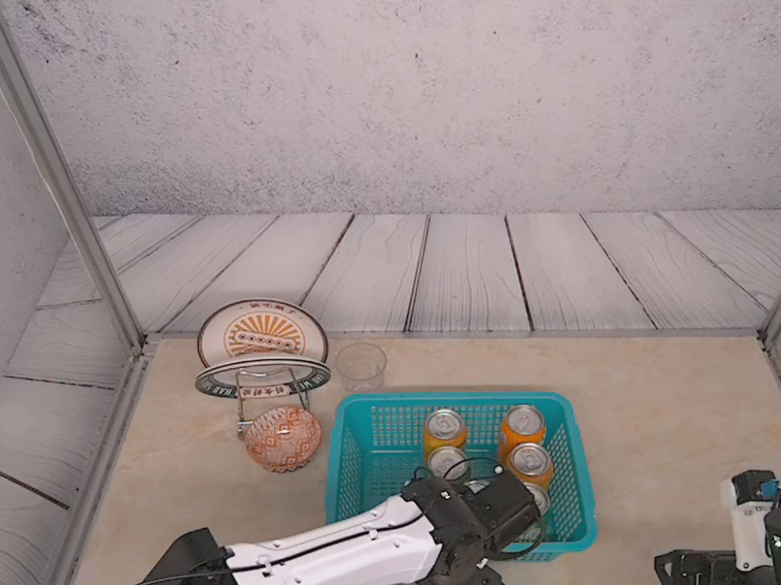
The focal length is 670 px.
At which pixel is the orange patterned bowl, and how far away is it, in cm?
(283, 440), 107.5 cm
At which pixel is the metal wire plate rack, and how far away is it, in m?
(237, 383), 1.021 m
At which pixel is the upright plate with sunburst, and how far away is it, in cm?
(248, 327), 103.1 cm
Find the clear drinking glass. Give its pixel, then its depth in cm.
(361, 365), 113.5 cm
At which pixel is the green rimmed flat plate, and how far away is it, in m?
(251, 377), 1.009 m
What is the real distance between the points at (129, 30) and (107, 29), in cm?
2.8
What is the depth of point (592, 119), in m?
0.961
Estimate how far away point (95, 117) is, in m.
0.959
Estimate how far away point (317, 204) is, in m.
1.062
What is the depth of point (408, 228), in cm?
109.4
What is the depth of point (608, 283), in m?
1.184
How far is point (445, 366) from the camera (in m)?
1.200
